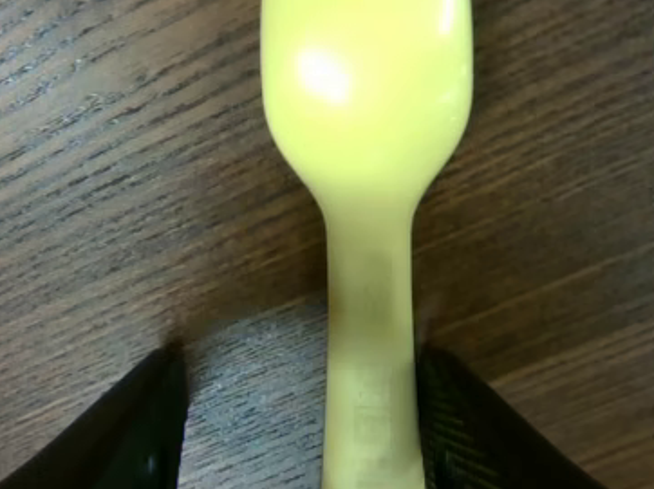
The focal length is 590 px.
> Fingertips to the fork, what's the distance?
roughly 5.5cm
